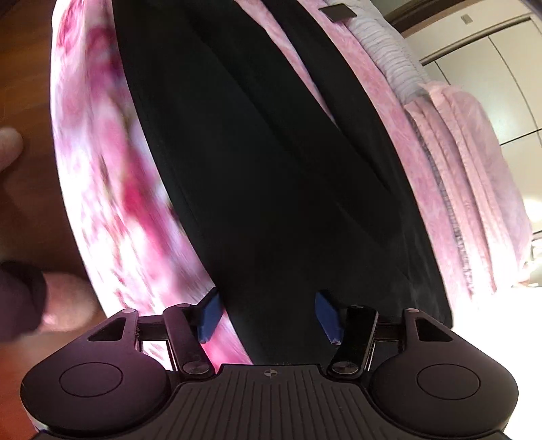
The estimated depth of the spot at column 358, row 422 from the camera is 4 cm.
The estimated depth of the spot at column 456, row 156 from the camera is 60 cm.
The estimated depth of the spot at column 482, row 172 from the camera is 56 cm.
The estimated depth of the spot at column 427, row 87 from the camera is 57 cm.
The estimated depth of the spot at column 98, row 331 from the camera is 7 cm.
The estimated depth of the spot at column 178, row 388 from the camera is 5 cm.
